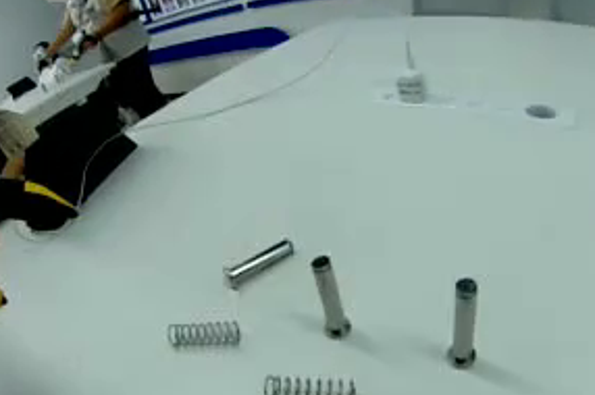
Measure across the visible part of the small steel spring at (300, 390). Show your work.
Actual span: about 5.2 cm
Opposite edges: (264, 388), (354, 394)
Span in pixels = sqrt((354 - 264)^2 + (394 - 388)^2) = 90 px
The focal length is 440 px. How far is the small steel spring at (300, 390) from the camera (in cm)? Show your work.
Distance from the camera = focal length * actual span / span in pixels = 440 * 5.2 / 90 = 25.4 cm
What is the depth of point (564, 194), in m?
0.307
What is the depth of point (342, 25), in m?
1.063
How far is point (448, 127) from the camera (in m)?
0.448
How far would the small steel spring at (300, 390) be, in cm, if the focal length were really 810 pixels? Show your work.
Distance from the camera = focal length * actual span / span in pixels = 810 * 5.2 / 90 = 46.8 cm
